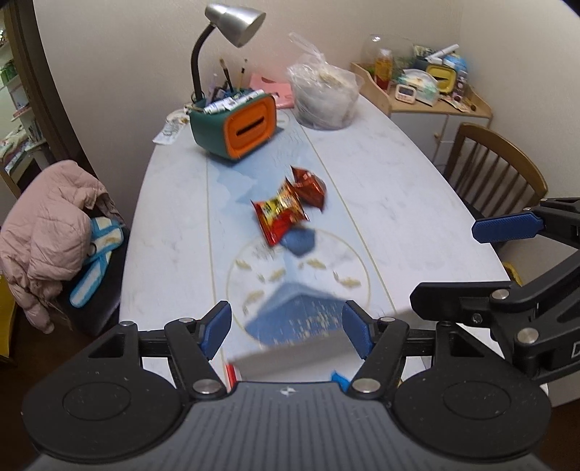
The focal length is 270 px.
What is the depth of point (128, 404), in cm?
4.7
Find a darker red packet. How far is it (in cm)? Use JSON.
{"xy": [308, 186], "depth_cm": 53.8}
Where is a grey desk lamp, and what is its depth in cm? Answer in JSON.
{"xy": [232, 21], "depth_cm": 56.0}
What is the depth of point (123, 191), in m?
1.209
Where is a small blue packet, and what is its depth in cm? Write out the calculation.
Position in the image: (298, 242)
Edges: (288, 230), (313, 249)
Apparent span = √((313 − 288)² + (249 − 230)²) = 31 px
Actual span ≈ 6.3 cm
Distance = focal length × actual span ÷ apparent span = 270 × 6.3 ÷ 31 = 54.9 cm
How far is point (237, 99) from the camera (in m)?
0.593
